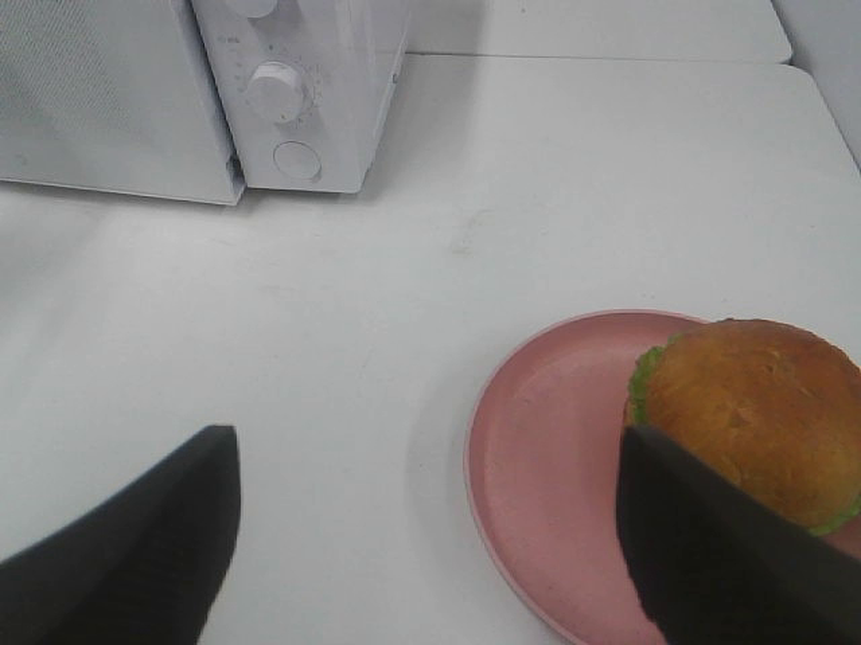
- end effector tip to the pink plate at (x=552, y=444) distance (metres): 0.27
